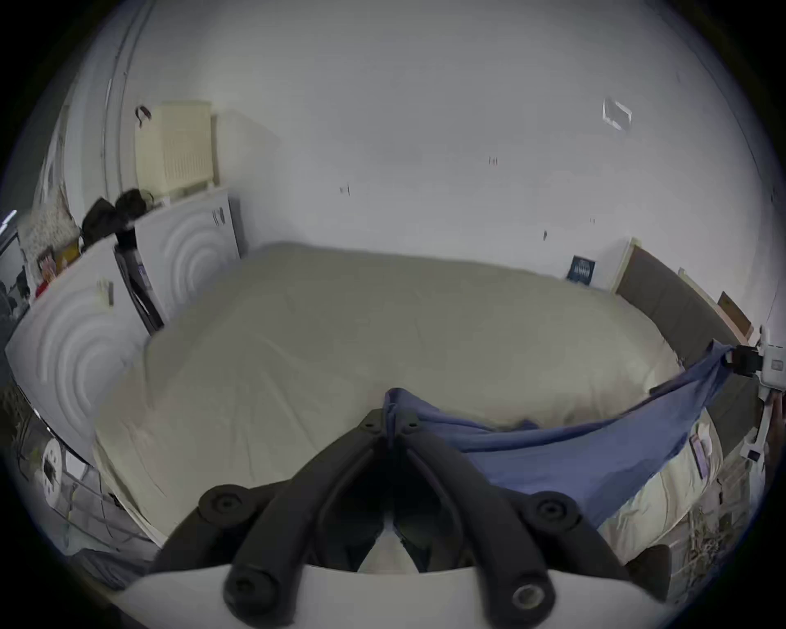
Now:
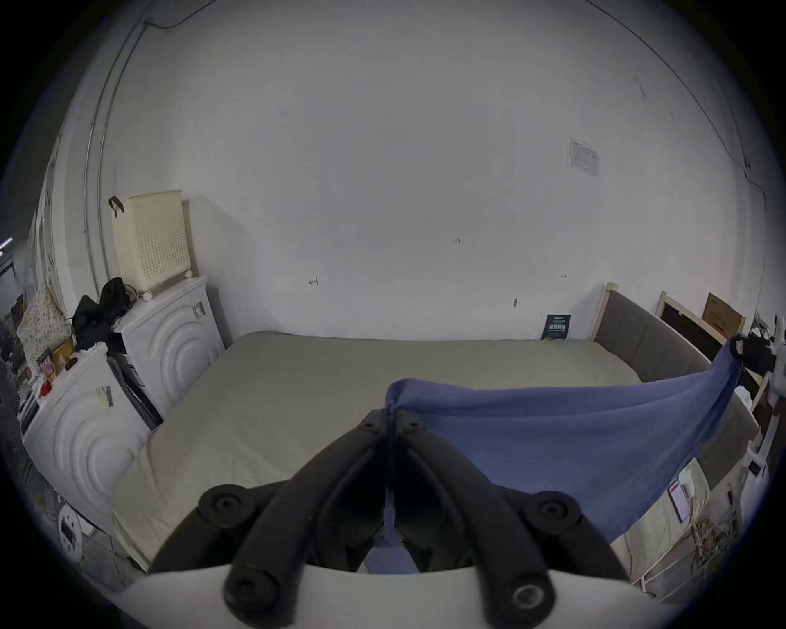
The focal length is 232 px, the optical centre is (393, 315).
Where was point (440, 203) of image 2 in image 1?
[479, 125]
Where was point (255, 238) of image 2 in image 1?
[286, 146]
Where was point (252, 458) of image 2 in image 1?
[263, 345]
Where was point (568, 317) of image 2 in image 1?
[592, 264]
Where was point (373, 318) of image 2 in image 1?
[402, 231]
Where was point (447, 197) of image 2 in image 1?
[486, 121]
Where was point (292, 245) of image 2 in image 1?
[325, 153]
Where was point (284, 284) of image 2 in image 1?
[312, 192]
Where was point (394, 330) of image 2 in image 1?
[422, 246]
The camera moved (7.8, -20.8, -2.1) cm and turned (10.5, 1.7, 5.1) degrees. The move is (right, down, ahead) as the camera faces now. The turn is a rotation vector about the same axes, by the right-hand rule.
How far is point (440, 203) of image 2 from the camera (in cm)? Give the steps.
In image 1: (479, 125)
Lens distortion: too large to triangulate
Estimated depth ~ 87.3 cm
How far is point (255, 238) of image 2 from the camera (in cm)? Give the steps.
In image 1: (286, 146)
Lens distortion: too large to triangulate
Estimated depth ~ 95.7 cm
